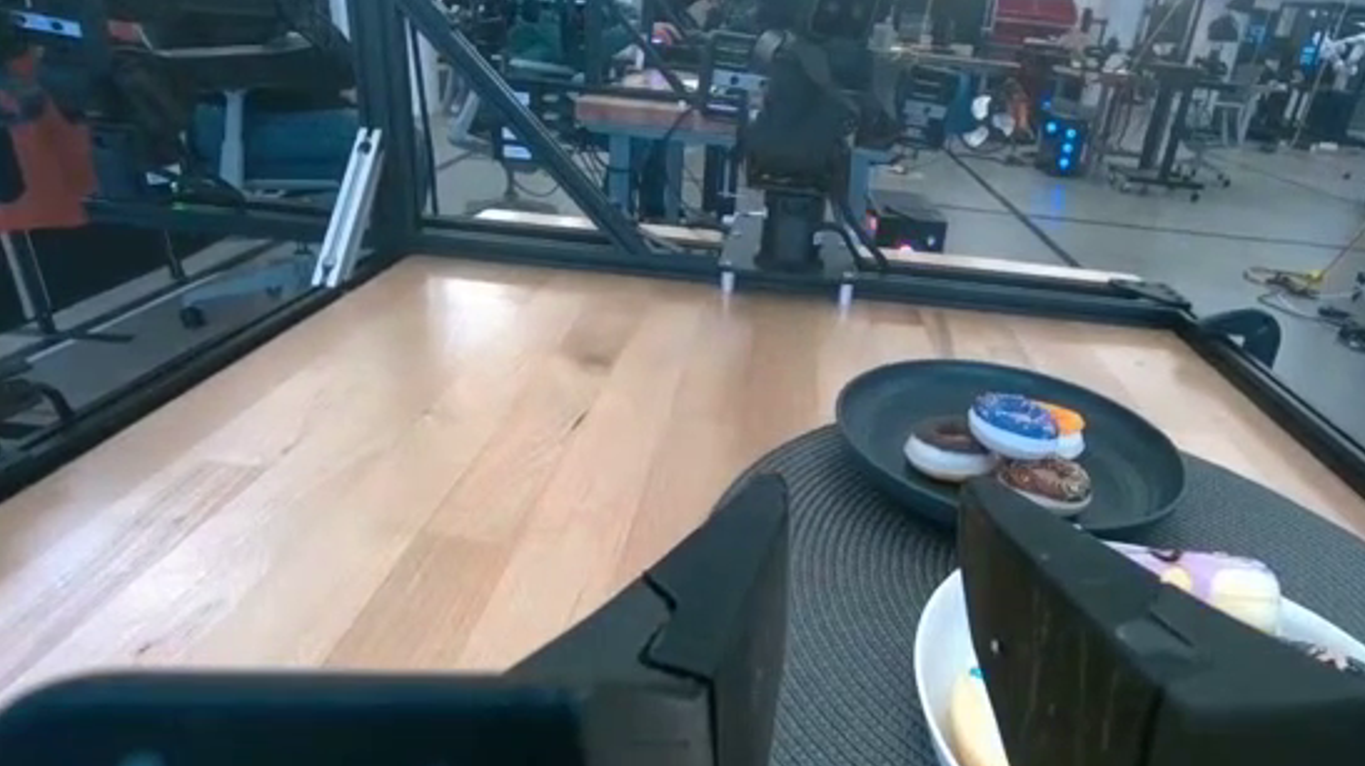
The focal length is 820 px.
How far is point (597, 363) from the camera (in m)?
0.555
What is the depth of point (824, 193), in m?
0.709
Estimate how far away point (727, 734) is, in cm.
7.0
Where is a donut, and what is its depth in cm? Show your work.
Location: (944, 450)
Opposite edges: (922, 472), (972, 434)
Apparent size = √((972 - 922)² + (472 - 434)²) = 63 px
Actual size ≈ 3.4 cm
Distance from the camera = focal length × actual size / apparent size = 820 × 3.4 / 63 = 44.3 cm
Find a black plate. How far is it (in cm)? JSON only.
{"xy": [909, 390], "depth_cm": 51.0}
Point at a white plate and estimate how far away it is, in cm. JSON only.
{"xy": [944, 647], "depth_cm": 31.1}
